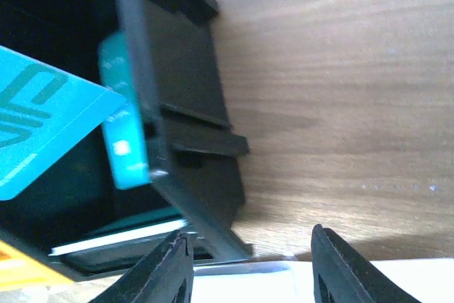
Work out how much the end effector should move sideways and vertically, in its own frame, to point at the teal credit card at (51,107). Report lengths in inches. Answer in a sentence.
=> It's 3.0 inches left and 1.3 inches up in the gripper's frame.
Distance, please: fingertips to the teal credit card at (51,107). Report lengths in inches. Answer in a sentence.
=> Distance is 3.5 inches.
